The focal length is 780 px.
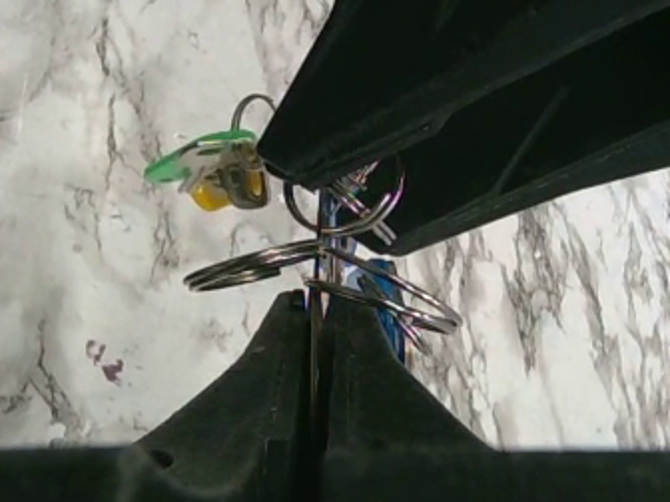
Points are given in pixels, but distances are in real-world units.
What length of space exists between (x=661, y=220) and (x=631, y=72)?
2.047ft

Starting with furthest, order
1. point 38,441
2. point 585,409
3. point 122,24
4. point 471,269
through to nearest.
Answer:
point 585,409, point 471,269, point 122,24, point 38,441

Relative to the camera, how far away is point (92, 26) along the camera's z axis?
14.61 inches

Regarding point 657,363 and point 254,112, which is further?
point 657,363

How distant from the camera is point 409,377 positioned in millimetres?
98

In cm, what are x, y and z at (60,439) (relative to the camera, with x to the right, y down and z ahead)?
(-10.7, 7.4, 31.4)

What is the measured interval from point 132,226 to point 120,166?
0.094ft

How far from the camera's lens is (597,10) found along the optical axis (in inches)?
4.02

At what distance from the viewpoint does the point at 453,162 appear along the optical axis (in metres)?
0.14

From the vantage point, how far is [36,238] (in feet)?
1.08

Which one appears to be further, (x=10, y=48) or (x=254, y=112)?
(x=254, y=112)

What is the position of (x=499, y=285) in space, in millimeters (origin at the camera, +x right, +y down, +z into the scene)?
(110, 23, 519)

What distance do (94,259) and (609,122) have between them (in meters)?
0.26

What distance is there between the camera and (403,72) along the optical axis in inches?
4.69

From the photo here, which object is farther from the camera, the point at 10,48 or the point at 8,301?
the point at 10,48

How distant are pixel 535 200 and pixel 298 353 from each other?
0.06 metres

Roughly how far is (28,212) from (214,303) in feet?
0.31

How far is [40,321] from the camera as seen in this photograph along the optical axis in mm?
321

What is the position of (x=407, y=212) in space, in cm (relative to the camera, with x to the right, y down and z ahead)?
(1.4, -0.7, 14.5)

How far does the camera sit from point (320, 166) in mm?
129

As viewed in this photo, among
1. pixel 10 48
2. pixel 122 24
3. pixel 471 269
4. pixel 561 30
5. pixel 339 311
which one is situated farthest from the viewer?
pixel 471 269

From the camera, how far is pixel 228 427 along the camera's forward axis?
0.08 meters

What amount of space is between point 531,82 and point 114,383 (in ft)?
0.81
